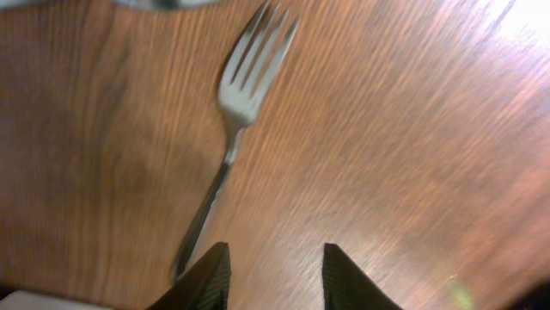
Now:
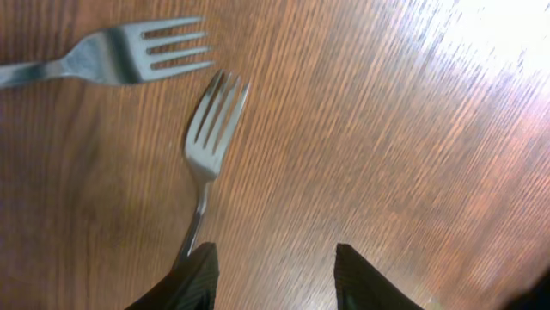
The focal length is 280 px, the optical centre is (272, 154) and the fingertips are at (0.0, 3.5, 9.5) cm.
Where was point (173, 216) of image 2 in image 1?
[200, 164]
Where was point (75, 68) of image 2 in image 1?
out of view
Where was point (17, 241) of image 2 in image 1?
[44, 176]
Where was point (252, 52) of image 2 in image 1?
out of view
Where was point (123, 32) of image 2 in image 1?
out of view
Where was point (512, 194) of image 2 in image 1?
out of view
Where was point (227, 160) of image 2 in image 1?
[263, 106]
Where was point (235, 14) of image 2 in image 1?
out of view
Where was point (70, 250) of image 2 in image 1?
[94, 189]
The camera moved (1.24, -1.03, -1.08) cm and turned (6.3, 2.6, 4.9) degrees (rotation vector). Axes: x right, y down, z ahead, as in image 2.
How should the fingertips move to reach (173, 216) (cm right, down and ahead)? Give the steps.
Match in image 1: (200, 164)
Lens distortion: small
Without the rotation = (200, 164) rotated by (-6.3, -2.6, -4.9) degrees = (188, 202)
Parallax in x = 188 − 173 = 15 px
Pixels from centre = 188 − 272 = -84 px
Depth = (focal length × move right − pixels from centre × move ahead) ÷ parallax = (280 × 1.24 − (-84) × (-1.08)) ÷ 15 = (347.2 − 90.72) ÷ 15 = 256.48 ÷ 15 = 17.1 cm
Right of the camera = (x − centre x) × depth ÷ focal length = (173 − 272) × 17.1 ÷ 280 = -6.0 cm
Down from the camera = (y − centre y) × depth ÷ focal length = (216 − 154) × 17.1 ÷ 280 = 3.8 cm
Offset = (right, down, depth) − fingertips = (-6.0, 3.8, 17.1) − (0.0, 3.5, 9.5) = (-6.0, 0.3, 7.6) cm
Between the fingers? no
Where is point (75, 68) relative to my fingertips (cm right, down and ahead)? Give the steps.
Match in image 1: out of view, so can't triangulate
Estimated depth ≈ 13.1 cm
Right of the camera ≈ -9.4 cm
Down from the camera ≈ -4.1 cm
Offset = (right, down, depth) − fingertips = (-9.4, -4.1, 13.1) − (0.0, 3.5, 9.5) = (-9.4, -7.6, 3.6) cm
Between the fingers? no
